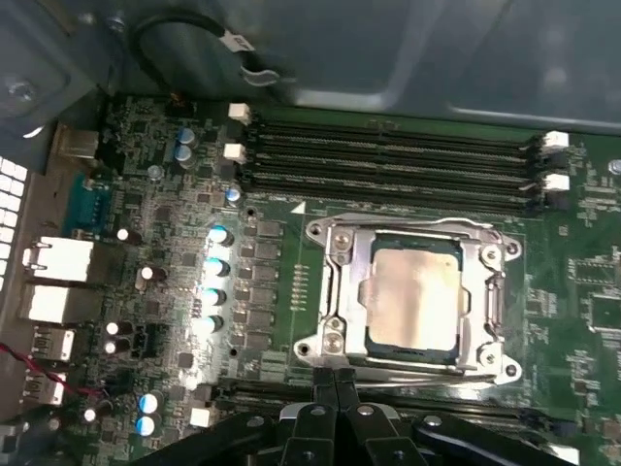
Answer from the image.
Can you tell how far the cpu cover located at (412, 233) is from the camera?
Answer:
180 mm
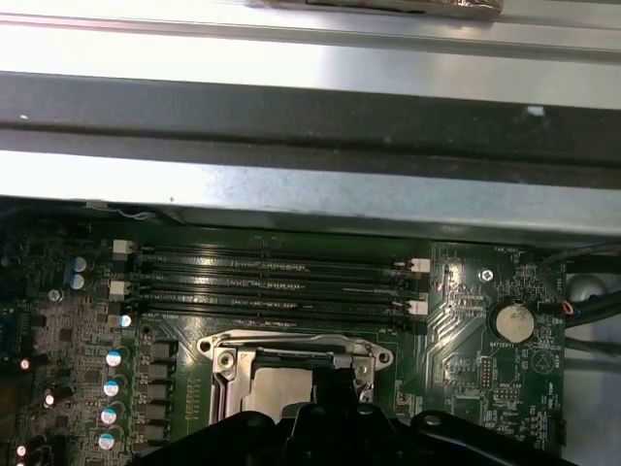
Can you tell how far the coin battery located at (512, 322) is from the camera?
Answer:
197 mm
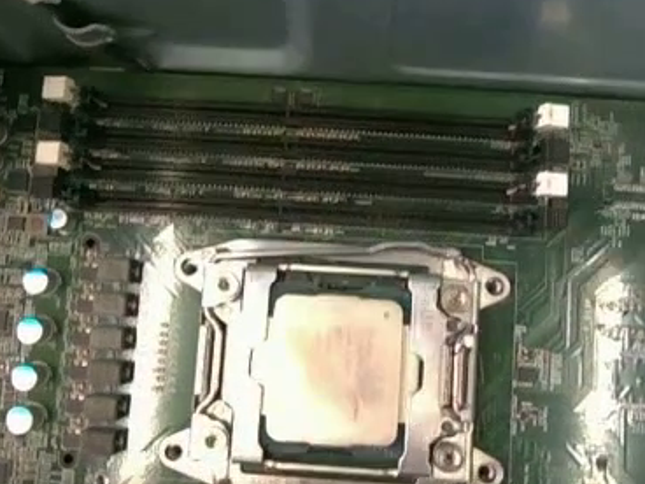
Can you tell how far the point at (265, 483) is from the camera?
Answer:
204 mm
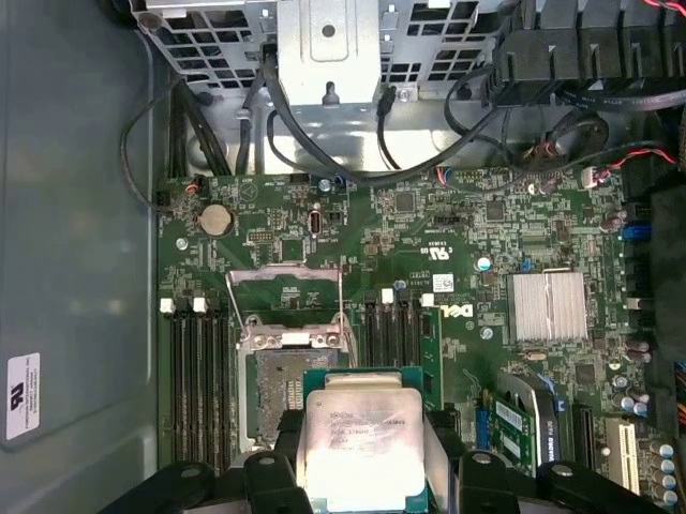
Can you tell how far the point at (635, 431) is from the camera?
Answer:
260 mm
